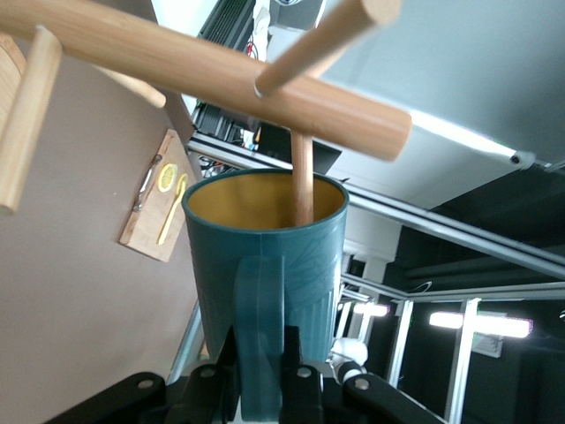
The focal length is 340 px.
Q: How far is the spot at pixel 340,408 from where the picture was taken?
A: 0.106 m from the camera.
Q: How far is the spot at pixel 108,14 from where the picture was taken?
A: 0.135 m from the camera.
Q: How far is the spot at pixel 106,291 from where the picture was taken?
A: 0.622 m from the camera.
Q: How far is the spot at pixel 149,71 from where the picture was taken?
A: 0.141 m from the camera.
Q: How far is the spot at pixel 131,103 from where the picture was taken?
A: 0.500 m from the camera.
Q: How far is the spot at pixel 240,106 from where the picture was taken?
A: 0.144 m from the camera.
